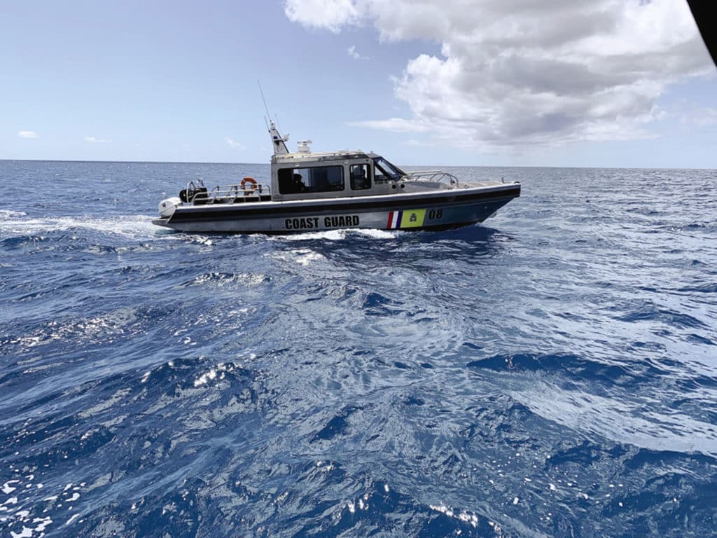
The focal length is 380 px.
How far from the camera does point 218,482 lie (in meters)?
3.19

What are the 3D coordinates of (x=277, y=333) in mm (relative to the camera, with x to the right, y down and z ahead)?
(-1292, 1035, 6055)

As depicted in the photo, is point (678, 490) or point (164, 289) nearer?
point (678, 490)

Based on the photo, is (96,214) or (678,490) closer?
(678,490)

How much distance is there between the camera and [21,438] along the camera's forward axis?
148 inches

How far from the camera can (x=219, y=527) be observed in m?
2.79

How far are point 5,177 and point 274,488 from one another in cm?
7517

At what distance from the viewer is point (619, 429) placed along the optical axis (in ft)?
12.6

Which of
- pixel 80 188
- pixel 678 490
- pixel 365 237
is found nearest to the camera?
pixel 678 490

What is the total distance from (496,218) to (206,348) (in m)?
16.8

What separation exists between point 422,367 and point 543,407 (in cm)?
147

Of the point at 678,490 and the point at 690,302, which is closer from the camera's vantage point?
the point at 678,490

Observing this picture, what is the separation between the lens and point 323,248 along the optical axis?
39.3ft

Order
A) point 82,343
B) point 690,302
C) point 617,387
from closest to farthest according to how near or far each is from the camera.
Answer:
point 617,387
point 82,343
point 690,302

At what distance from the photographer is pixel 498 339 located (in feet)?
18.9

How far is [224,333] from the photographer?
20.0ft

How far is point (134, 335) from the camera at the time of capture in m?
6.00

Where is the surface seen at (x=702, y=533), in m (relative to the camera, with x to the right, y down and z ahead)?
(2.48, 1.90, 2.73)

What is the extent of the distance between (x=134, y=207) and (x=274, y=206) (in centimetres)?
1580

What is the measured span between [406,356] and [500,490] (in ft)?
7.68

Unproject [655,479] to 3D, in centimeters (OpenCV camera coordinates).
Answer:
(251, 178, 321)

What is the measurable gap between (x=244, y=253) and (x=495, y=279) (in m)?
7.19

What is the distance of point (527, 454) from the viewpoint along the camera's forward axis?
3469 mm
